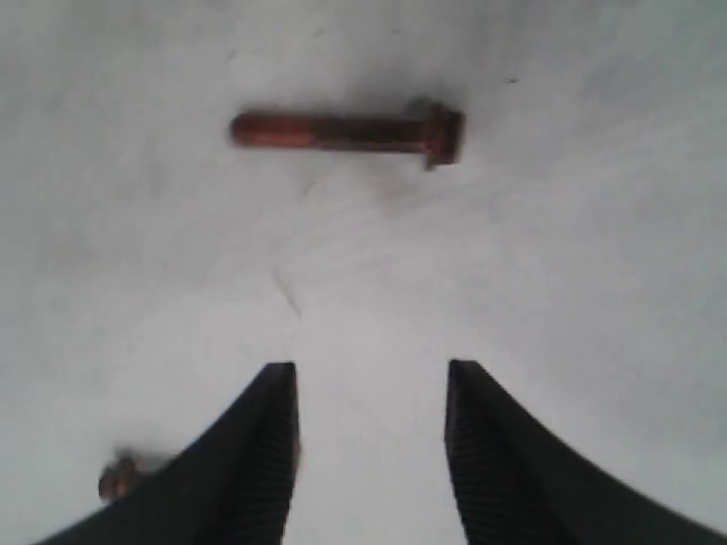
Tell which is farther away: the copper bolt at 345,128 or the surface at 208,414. Farther: the surface at 208,414
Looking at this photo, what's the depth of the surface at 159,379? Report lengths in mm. I'd say 250 mm.
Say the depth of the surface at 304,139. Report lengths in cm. Roughly 18.9 cm.
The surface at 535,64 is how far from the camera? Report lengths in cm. Estimated at 17.0 cm.
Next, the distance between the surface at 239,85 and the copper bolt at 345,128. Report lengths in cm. Approximately 3.8 cm.
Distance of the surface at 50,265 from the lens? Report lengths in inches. It's 9.1 in away.
